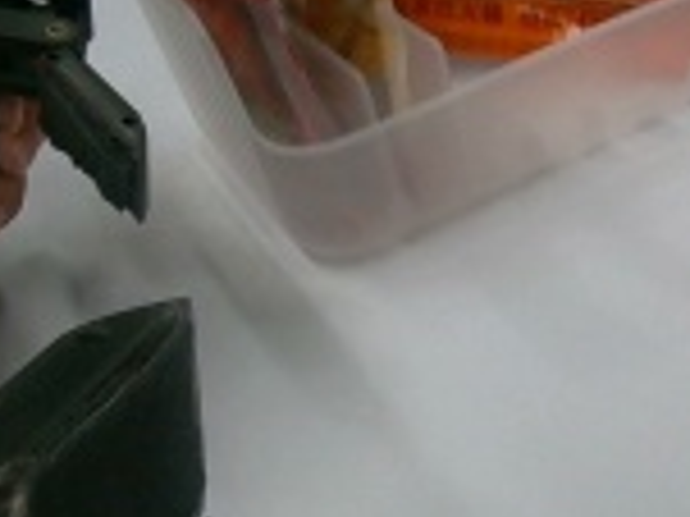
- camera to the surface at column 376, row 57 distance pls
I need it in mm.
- 313 millimetres
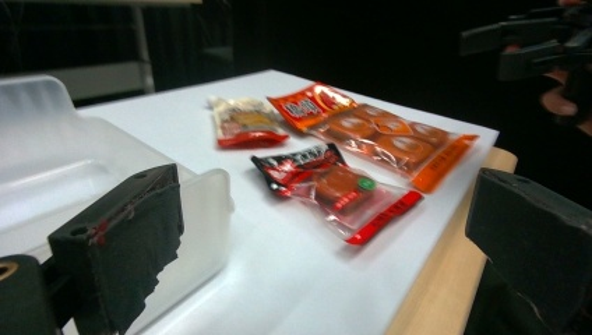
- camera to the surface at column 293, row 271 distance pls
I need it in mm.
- 222 millimetres
